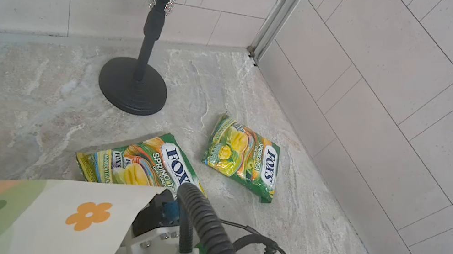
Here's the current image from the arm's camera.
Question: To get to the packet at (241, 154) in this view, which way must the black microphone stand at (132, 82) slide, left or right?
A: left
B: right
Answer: B

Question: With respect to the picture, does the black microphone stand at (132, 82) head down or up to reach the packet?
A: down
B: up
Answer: A

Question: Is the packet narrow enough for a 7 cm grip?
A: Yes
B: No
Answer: B

